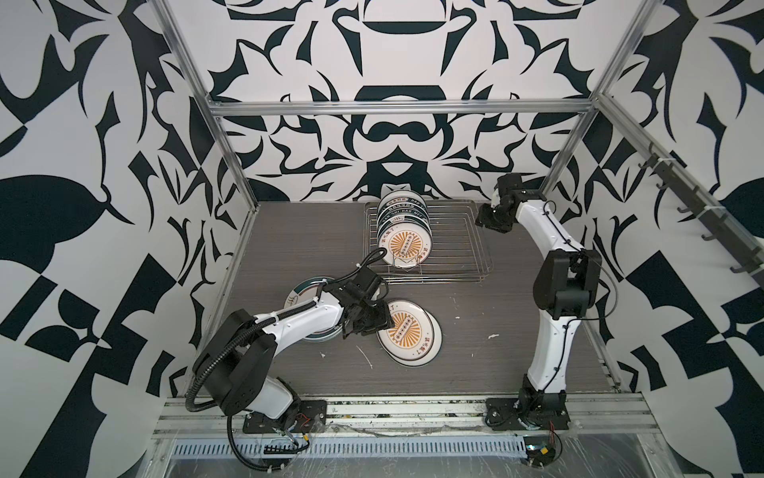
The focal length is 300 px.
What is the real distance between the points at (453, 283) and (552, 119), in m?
0.636
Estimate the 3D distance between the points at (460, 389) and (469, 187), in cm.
75.0
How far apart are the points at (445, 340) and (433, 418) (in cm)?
20.0
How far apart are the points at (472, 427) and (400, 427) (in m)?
0.179
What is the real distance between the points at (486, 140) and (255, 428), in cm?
110.0
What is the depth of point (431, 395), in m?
0.813
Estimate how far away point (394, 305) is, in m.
0.905
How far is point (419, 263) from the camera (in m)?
1.015
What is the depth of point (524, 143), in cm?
107.0
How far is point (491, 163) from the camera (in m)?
1.145
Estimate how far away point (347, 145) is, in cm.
107.3
